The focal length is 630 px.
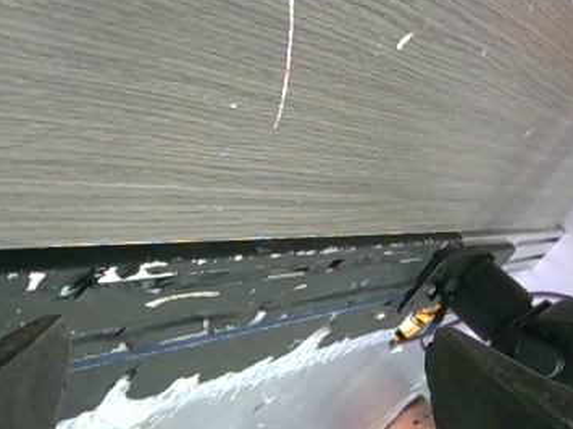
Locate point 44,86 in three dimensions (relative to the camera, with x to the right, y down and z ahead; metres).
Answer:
(-0.068, -0.036, 0.176)

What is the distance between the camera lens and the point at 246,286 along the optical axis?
343 mm

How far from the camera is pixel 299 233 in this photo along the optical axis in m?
0.343

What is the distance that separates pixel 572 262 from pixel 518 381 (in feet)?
2.681

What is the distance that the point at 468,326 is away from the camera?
0.607 meters

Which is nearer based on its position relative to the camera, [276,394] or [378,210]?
[378,210]

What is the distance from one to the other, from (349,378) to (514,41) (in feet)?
1.217

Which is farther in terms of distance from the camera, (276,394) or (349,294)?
(276,394)

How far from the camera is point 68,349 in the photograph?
14.6 centimetres

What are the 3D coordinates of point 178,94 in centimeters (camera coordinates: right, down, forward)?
(-3.6, -4.0, 21.3)

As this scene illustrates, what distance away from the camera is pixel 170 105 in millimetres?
214

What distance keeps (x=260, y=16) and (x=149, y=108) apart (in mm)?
49

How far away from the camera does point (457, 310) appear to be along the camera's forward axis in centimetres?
59.9

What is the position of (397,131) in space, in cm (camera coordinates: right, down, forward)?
(5.8, -4.3, 33.8)

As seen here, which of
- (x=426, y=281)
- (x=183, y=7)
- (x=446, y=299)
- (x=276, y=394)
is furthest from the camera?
(x=446, y=299)

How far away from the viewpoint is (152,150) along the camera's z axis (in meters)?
0.223

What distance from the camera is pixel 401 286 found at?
0.524 meters

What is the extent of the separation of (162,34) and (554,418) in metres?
0.153

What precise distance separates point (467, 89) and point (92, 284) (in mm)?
231

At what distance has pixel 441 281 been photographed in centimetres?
56.2

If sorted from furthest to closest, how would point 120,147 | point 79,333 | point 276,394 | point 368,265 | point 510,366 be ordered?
point 276,394, point 368,265, point 79,333, point 120,147, point 510,366

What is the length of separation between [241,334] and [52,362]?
247 millimetres

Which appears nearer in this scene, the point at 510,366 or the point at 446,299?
the point at 510,366
